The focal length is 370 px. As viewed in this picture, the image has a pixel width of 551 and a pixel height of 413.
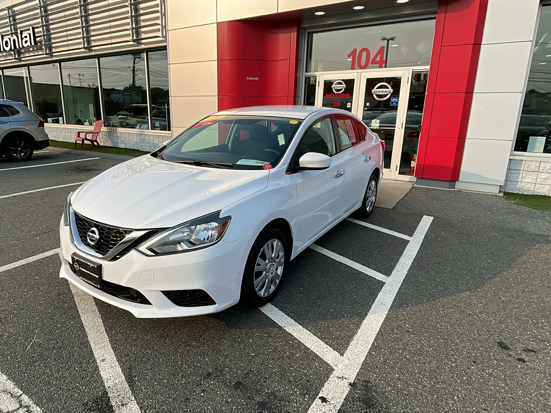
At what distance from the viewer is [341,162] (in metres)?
4.21

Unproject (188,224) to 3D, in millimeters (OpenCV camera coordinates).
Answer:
(-588, 122, 2434)

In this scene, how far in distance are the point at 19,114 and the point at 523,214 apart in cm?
1196

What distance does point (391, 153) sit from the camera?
8.44 m

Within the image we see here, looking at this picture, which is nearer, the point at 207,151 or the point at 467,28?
the point at 207,151

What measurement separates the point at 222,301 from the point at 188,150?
1.93m

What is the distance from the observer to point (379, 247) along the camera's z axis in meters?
4.55

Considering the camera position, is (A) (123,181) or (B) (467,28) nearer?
(A) (123,181)

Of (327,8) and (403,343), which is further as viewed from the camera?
(327,8)

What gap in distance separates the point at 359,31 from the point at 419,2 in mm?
1424

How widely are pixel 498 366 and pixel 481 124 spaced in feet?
19.0

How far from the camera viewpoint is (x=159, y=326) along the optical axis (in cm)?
278

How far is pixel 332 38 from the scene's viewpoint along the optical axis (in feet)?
28.9

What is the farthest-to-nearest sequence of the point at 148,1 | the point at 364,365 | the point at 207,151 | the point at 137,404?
1. the point at 148,1
2. the point at 207,151
3. the point at 364,365
4. the point at 137,404

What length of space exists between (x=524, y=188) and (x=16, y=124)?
12.2 meters

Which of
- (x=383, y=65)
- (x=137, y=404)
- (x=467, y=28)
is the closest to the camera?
(x=137, y=404)

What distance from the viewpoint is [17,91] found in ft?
52.9

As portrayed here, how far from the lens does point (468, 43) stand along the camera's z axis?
6.93 meters

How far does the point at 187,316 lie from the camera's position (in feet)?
9.12

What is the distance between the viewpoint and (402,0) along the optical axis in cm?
721

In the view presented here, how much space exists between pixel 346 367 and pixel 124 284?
158 centimetres

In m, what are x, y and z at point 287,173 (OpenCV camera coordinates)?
(0.10, -0.29, 3.27)

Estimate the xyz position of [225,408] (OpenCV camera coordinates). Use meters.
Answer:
(-0.29, 1.16, 2.10)
